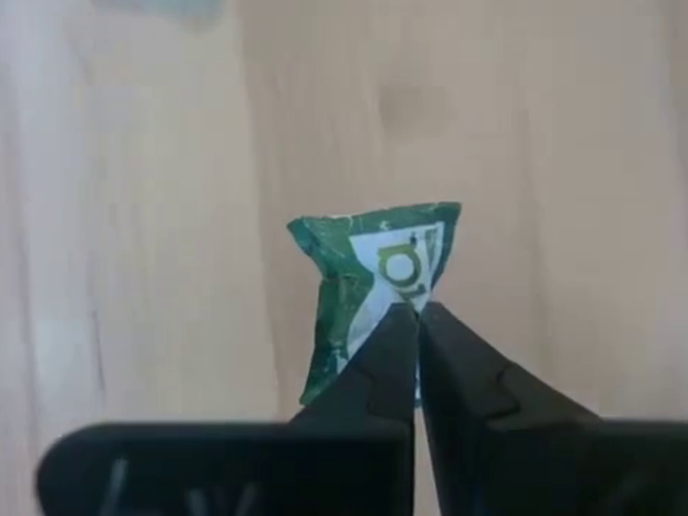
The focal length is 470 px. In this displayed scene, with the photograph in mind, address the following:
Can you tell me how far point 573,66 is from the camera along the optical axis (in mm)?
151

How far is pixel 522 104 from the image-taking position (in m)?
0.15

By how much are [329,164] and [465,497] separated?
119mm

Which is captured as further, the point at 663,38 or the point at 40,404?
the point at 40,404

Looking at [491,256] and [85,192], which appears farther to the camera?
[85,192]

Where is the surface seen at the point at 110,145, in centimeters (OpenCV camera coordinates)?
(-8.6, -4.2, 17.8)

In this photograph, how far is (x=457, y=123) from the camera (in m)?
0.16

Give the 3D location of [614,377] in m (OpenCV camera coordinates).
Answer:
(0.086, 0.038, 0.146)

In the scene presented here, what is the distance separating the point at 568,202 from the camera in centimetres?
15.0

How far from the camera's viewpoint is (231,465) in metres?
0.04

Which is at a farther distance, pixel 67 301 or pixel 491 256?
pixel 67 301

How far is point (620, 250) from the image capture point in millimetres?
147

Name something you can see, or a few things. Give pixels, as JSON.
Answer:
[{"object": "sachet", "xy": [360, 300]}]

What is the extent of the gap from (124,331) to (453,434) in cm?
14.1

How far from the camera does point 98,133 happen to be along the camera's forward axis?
0.588 ft

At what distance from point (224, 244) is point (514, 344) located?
0.10 meters

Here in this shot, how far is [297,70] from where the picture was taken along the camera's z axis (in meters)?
0.17

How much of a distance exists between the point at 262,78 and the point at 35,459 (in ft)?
0.54
